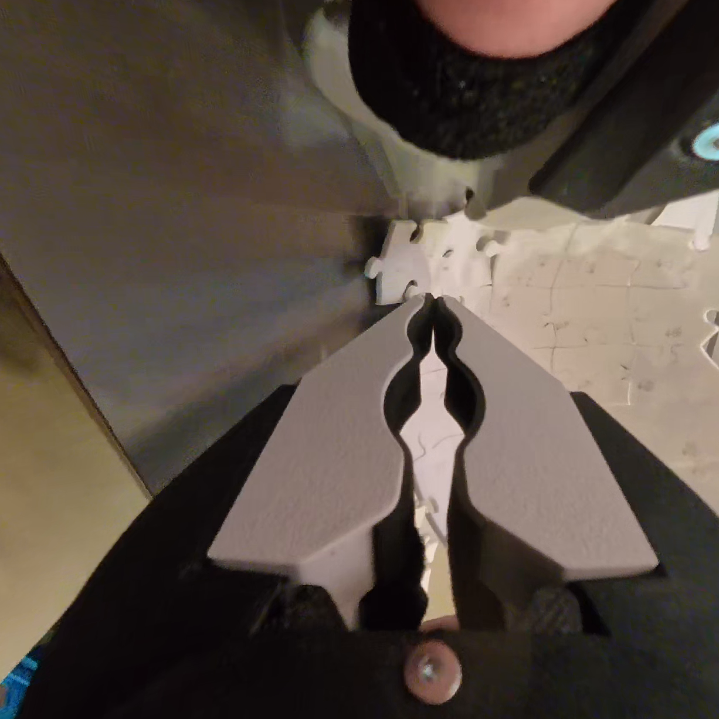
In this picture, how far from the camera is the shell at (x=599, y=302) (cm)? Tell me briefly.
Looks like 14.8 centimeters.
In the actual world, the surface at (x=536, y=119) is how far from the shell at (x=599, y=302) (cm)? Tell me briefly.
The distance is about 10.8 centimeters.
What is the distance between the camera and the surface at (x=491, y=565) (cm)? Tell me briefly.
Approximately 7.0 centimeters.
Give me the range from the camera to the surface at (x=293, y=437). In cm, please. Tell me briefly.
The camera is 8.7 centimeters from the surface at (x=293, y=437).
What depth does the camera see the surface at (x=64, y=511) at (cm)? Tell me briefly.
Around 18.0 centimeters.
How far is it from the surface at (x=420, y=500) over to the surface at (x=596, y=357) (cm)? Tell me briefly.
7.7 centimeters or so.
